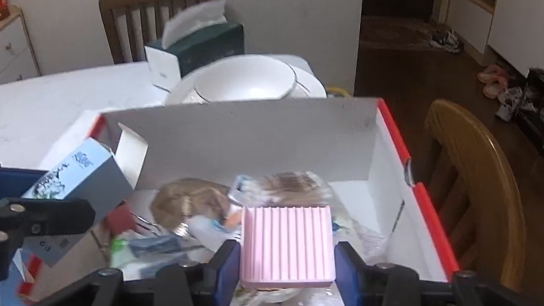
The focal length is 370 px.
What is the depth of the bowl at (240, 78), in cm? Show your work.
True size ≈ 11.5 cm
Edge pixels: (196, 79), (296, 75)
Apparent size = sqrt((296 - 196)^2 + (79 - 75)^2) = 100 px
Depth = focal length * true size / apparent size = 370 * 11.5 / 100 = 42.5 cm
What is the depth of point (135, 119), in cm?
33.4
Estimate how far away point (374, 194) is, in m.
0.377
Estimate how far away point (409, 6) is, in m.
2.769
